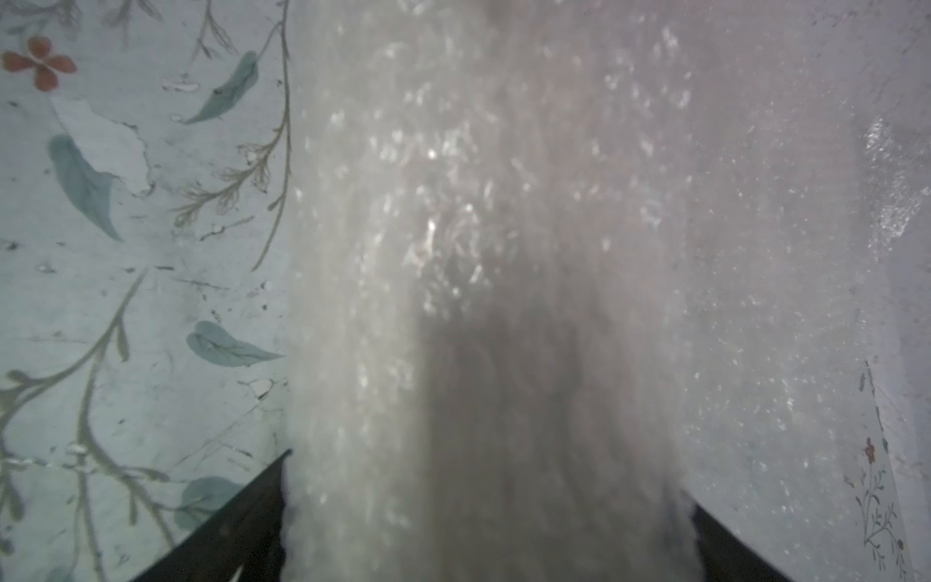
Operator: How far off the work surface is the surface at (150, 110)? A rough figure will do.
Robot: 0 inches
